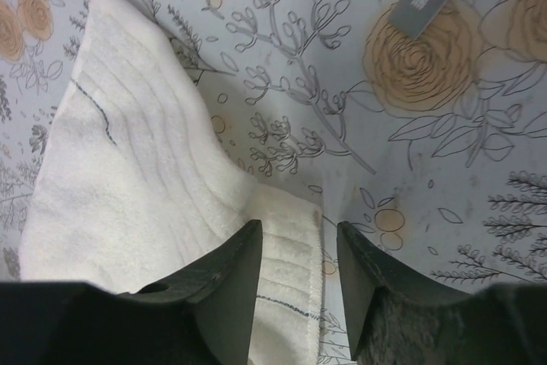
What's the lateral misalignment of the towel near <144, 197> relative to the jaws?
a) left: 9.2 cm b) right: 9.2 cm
a
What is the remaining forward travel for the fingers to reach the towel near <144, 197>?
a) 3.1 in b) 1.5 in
b
